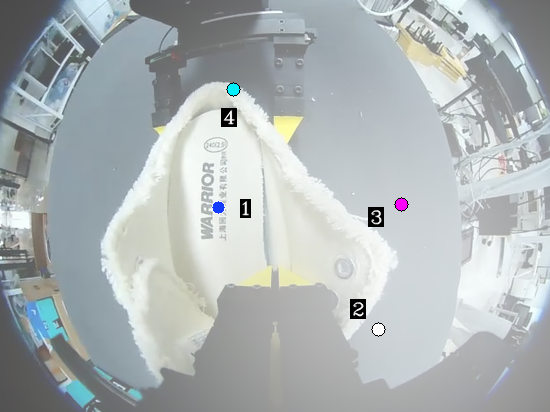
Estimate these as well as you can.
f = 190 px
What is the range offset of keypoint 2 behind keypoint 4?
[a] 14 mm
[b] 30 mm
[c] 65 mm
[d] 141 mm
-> [b] 30 mm
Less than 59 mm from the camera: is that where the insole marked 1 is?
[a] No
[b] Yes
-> [a] No
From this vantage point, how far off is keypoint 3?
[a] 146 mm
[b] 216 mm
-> [a] 146 mm
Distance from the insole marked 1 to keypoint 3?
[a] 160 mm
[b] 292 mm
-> [a] 160 mm
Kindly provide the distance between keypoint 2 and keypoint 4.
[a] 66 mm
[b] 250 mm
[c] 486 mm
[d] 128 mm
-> [b] 250 mm
